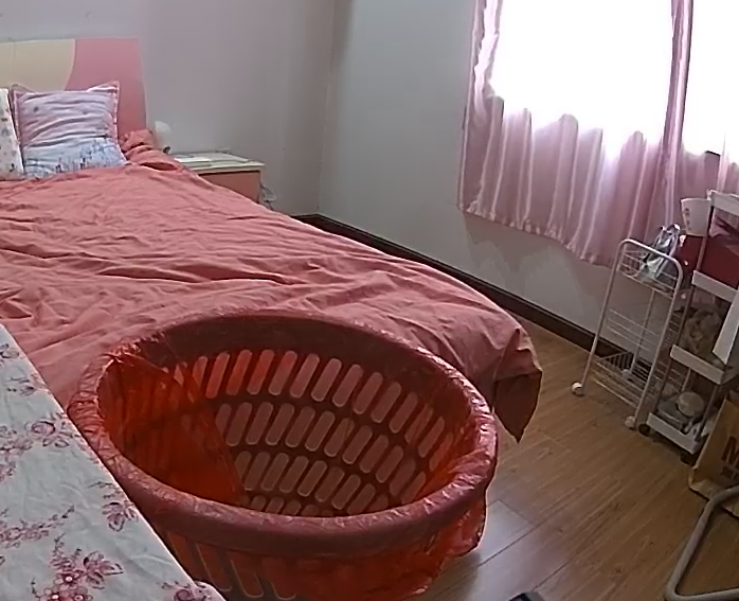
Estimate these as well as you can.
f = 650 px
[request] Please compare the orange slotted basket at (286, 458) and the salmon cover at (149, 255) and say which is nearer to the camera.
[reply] orange slotted basket
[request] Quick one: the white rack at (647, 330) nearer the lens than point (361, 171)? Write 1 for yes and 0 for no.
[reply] 1
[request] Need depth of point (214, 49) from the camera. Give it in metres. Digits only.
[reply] 2.962
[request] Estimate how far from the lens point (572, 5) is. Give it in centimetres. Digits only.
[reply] 238.7
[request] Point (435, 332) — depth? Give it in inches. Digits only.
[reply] 49.8
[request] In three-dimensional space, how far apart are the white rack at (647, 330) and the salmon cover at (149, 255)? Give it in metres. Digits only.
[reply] 1.782
